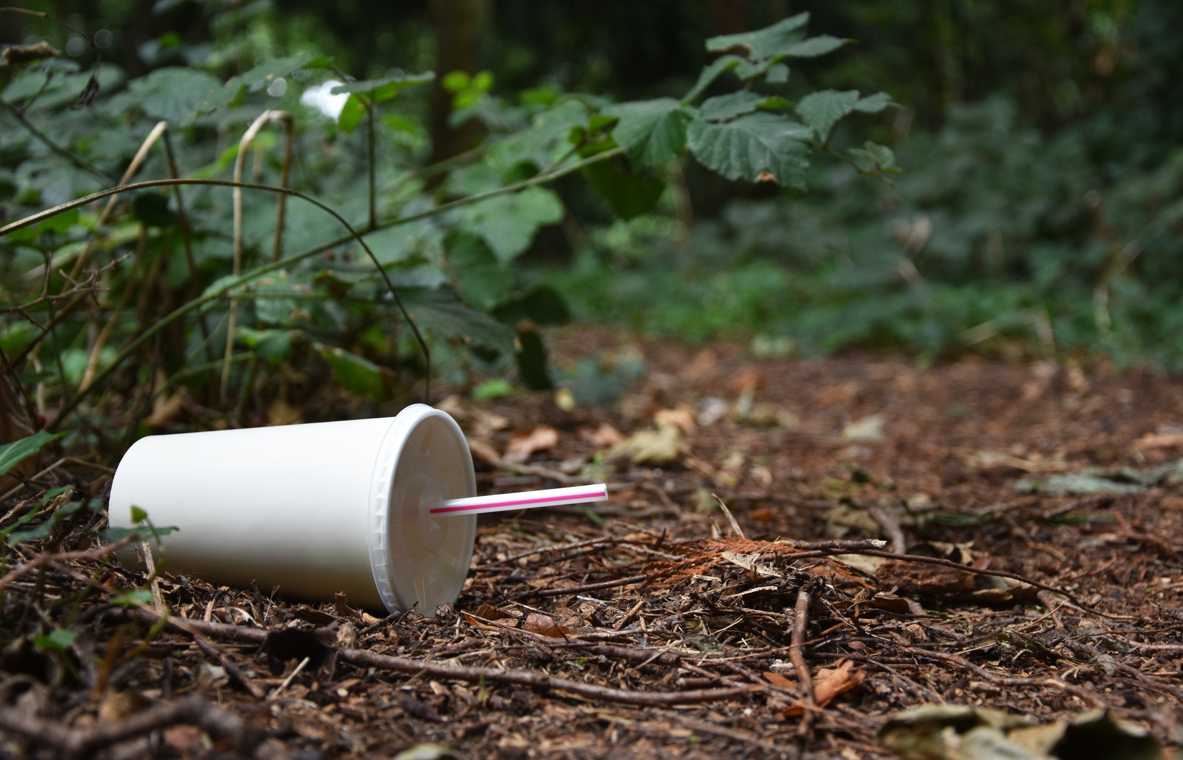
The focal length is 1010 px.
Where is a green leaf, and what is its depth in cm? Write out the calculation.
Location: (752, 148)
Endpoints: (688, 139), (807, 155)
Size in pixels = √((807 − 688)² + (155 − 139)²) = 120 px
Real size ≈ 6.1 cm
Distance = focal length × real size / size in pixels = 1010 × 6.1 / 120 = 51.3 cm
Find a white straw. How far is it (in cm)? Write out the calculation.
Location: (523, 500)
Endpoints: (431, 512), (606, 490)
Size in pixels = √((606 − 431)² + (512 − 490)²) = 176 px
Real size ≈ 7.7 cm
Distance = focal length × real size / size in pixels = 1010 × 7.7 / 176 = 44.2 cm
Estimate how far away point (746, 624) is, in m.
0.445
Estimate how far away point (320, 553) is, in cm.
42.3
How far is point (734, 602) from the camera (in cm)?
45.4
